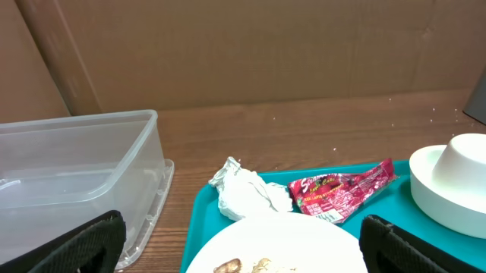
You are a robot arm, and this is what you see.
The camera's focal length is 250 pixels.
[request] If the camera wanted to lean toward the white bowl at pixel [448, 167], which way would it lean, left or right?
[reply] right
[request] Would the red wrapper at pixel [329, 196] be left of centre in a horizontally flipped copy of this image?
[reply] yes
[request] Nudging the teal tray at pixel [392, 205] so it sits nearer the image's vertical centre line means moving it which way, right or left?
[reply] left
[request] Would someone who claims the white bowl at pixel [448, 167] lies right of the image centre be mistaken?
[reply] no
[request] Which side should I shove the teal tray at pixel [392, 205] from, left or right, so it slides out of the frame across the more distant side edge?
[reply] right
